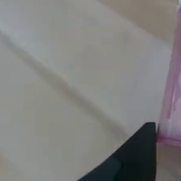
From where this photo was taken, how far away is the spot at <142, 37>?
1) 12.2 centimetres
2) 46.1 centimetres
3) 19.0 centimetres
4) 29.6 centimetres

1) 12.2 centimetres

Give me the range from the camera to the spot at <53, 121>.
1) 6.1 centimetres
2) 8.8 centimetres
3) 12.7 centimetres

3) 12.7 centimetres

How far away does the spot at <43, 136> sit from the point where this was shot?
1) 7.3 centimetres
2) 12.7 centimetres

2) 12.7 centimetres

How far away from the viewer does the spot at <67, 157> sit?
1) 7.6 centimetres
2) 12.1 centimetres

2) 12.1 centimetres

Say whether the spot at <120, 22> is located less than 6 centimetres from the camera that shot this.
1) Yes
2) No

2) No

Measure how far the spot at <134, 110> and the spot at <120, 22> are from each other.
1) 6.7 centimetres
2) 4.4 centimetres

2) 4.4 centimetres

Checking: how far is the spot at <119, 103> from my camera right now?
1) 8.1 centimetres
2) 11.8 centimetres
3) 17.2 centimetres

2) 11.8 centimetres

